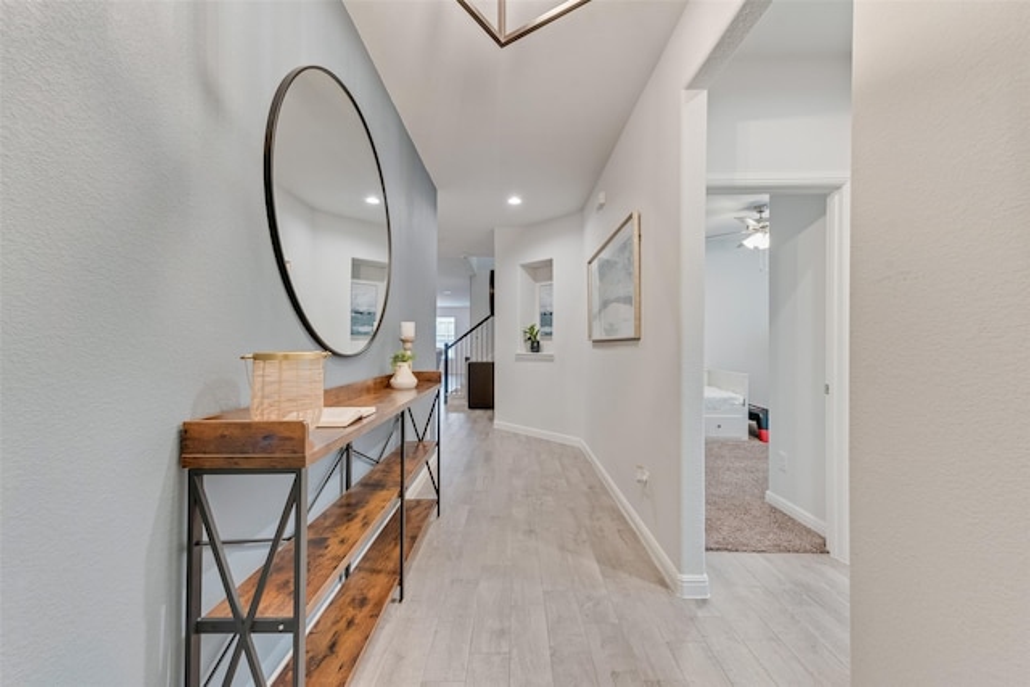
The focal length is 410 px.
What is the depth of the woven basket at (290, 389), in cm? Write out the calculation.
Edge pixels: (241, 358), (327, 357)
True span ≈ 20.1 cm
Span in the image = √((327 - 241)² + (358 - 357)²) = 86 px
Depth = focal length · true span / span in the image = 410 · 20.1 / 86 = 95.8 cm
